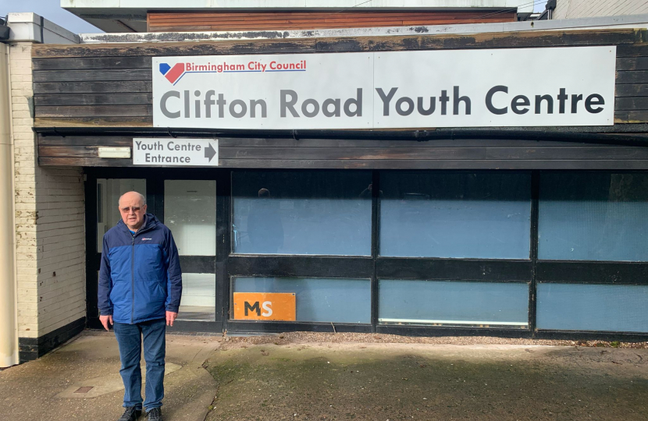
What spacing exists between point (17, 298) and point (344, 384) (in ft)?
11.8

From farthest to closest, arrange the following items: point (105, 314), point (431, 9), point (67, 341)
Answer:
1. point (431, 9)
2. point (67, 341)
3. point (105, 314)

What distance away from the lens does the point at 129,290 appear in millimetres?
3430

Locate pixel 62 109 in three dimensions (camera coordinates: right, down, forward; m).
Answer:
(-2.83, -1.10, 4.89)

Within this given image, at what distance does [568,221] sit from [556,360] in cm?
156

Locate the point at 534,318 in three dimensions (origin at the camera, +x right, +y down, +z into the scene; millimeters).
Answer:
(2426, 1247, 5211)

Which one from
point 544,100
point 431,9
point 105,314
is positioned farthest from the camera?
point 431,9

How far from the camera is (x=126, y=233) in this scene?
3.50 meters

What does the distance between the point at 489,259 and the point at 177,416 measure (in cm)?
366

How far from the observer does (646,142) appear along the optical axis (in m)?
4.39

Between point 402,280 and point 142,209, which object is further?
point 402,280

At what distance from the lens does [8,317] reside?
4.75 meters

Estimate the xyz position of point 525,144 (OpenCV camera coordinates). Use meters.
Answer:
(2.02, -0.66, 4.55)

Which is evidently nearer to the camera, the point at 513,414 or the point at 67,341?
the point at 513,414

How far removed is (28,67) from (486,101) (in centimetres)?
483

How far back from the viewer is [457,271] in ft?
17.3

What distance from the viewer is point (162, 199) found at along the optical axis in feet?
18.5

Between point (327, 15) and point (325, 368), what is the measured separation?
5.87 m

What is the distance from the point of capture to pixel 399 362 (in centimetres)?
467

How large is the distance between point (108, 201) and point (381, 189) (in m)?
3.48

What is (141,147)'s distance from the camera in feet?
16.1

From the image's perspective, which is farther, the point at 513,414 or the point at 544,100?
the point at 544,100

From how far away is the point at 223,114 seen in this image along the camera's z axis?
476 centimetres
